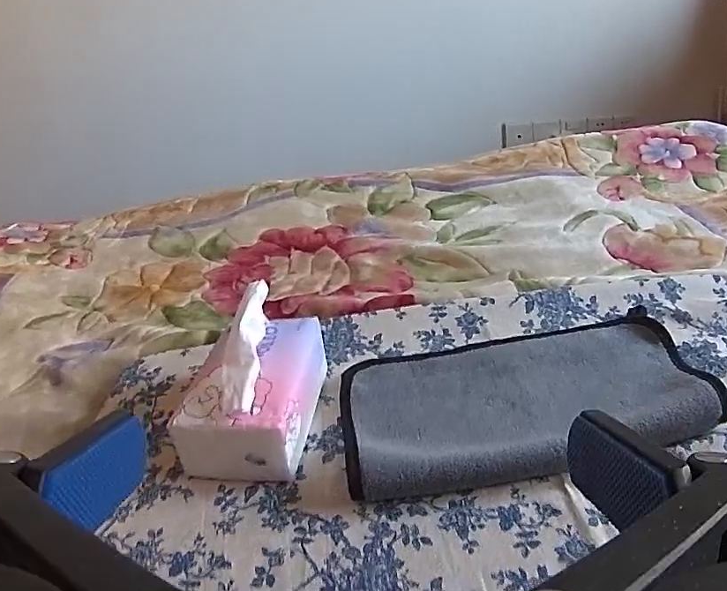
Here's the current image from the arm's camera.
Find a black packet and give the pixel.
This image doesn't seem to have a black packet in it.
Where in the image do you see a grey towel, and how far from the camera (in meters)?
(x=523, y=403), 0.473 m
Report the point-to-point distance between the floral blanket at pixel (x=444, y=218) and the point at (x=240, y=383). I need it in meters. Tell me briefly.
0.484 m or so.
